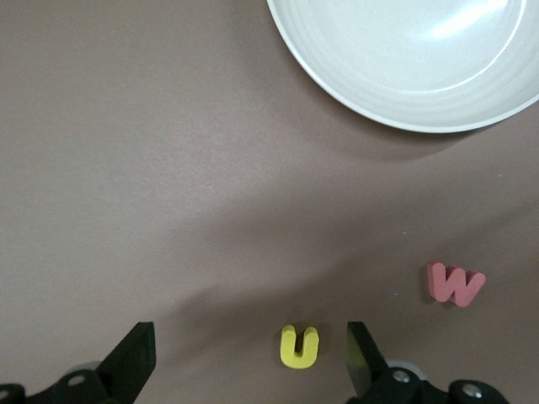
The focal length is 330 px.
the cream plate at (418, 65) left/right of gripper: right
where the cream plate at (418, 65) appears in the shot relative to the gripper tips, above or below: above
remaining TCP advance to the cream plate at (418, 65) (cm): 4.8
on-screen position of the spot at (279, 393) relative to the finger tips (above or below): below
